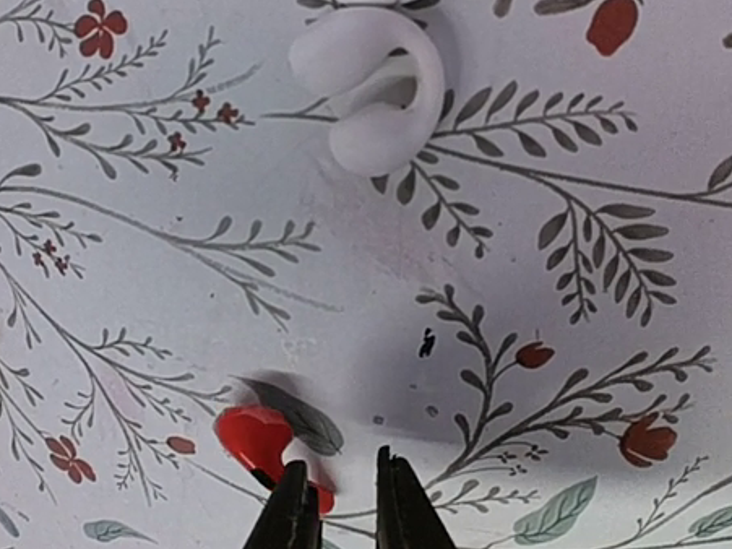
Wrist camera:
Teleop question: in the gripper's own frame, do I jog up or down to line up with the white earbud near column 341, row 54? Up
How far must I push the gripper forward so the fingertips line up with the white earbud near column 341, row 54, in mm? 22 mm
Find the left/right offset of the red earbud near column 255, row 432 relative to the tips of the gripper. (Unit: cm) Left 1.8 cm
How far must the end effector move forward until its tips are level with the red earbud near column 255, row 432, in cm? 1.4 cm
